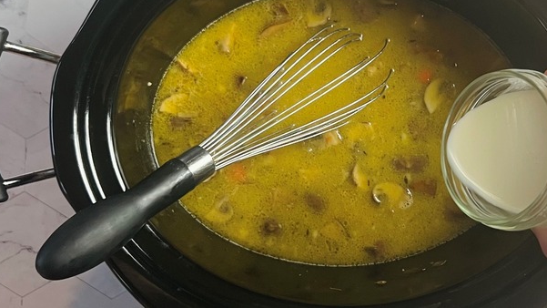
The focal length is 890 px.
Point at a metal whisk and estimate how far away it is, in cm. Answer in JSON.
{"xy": [208, 157], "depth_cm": 54.6}
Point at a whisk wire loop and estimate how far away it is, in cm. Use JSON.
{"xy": [276, 87], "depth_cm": 65.6}
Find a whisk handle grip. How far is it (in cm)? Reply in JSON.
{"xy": [115, 220], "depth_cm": 49.3}
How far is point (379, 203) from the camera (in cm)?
65.0
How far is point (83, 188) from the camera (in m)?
0.558
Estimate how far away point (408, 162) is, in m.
0.651
